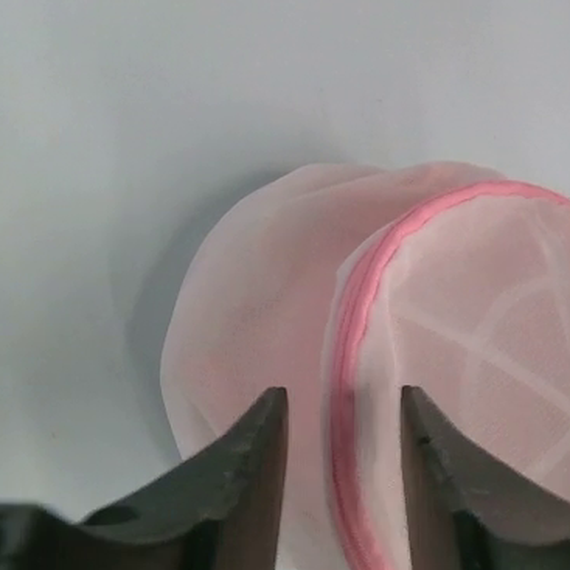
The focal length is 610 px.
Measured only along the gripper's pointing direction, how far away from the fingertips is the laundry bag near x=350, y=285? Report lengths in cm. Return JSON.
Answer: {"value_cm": 2.6}
